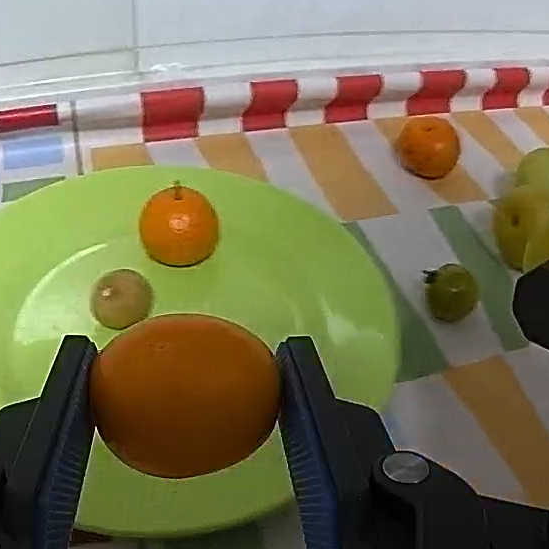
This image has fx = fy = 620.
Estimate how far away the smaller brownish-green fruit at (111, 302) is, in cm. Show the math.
Physical size ≈ 2.9 cm
Endpoints: (91, 313), (149, 284)
Size in pixels = √((149 − 91)² + (313 − 284)²) = 65 px
Depth = focal length × physical size / size in pixels = 620 × 2.9 / 65 = 27.7 cm
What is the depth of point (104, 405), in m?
0.103
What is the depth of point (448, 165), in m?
0.379
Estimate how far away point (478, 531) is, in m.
0.062
